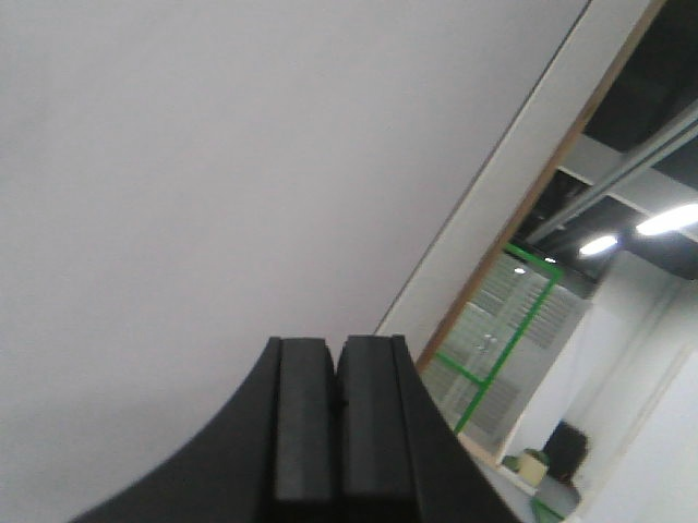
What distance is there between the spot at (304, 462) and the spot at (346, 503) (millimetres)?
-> 8 millimetres
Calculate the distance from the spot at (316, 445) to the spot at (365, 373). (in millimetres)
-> 18 millimetres
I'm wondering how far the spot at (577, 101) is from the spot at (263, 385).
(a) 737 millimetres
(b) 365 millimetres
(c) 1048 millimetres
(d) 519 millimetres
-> (d) 519 millimetres
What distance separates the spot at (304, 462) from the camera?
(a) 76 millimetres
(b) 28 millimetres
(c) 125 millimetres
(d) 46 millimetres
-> (a) 76 millimetres
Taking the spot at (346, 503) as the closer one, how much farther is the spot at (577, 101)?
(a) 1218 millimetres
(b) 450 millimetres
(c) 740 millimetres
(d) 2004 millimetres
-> (b) 450 millimetres
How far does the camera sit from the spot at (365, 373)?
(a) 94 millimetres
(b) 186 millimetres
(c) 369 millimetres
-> (a) 94 millimetres
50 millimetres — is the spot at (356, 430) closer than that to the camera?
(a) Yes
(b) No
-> (b) No
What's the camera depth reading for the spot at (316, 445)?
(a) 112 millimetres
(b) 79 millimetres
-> (b) 79 millimetres
